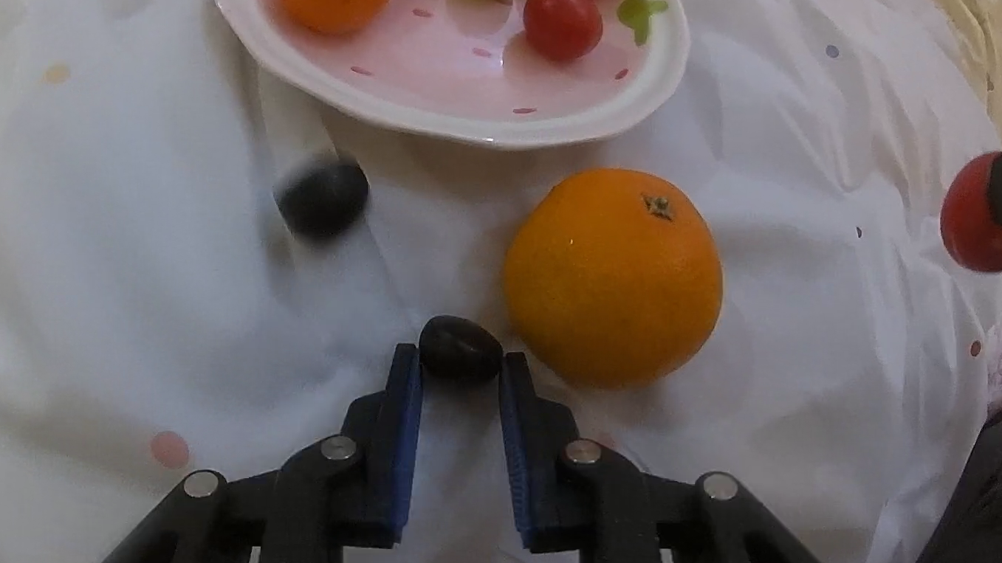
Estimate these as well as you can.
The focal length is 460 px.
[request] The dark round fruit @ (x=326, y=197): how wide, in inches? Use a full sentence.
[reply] The dark round fruit @ (x=326, y=197) is approximately 1.0 in in width.
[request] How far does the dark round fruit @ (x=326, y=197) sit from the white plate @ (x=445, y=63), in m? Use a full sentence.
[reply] Measured in 3D, the distance from the white plate @ (x=445, y=63) to the dark round fruit @ (x=326, y=197) is 0.078 m.
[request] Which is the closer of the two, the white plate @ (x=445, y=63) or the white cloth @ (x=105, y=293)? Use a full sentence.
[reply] Of the white plate @ (x=445, y=63) and the white cloth @ (x=105, y=293), the one in front from the camera's view is the white cloth.
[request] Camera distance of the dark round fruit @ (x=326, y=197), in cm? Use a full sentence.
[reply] From the lens, the dark round fruit @ (x=326, y=197) is about 11.5 cm away.
